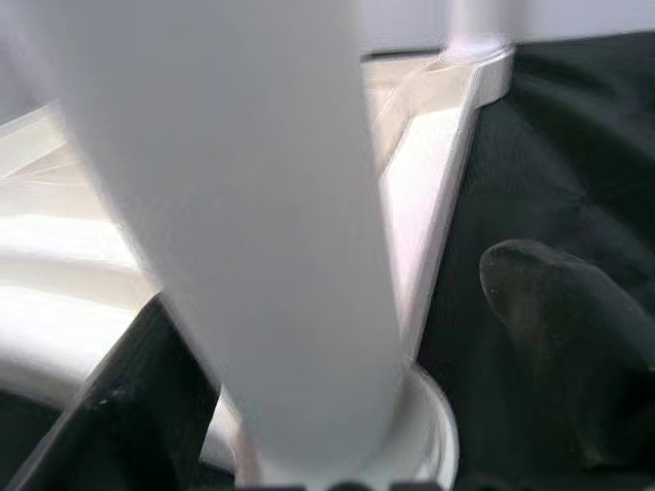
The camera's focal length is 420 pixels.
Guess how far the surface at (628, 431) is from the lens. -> Its depth is about 6.1 cm.
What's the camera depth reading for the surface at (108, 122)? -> About 6.1 cm.
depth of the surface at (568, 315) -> The depth is 7.1 cm.
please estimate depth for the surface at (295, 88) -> Roughly 6.3 cm.
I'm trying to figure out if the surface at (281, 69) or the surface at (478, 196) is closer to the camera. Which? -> The surface at (281, 69), I think.
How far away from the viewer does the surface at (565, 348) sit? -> Around 7.0 cm.
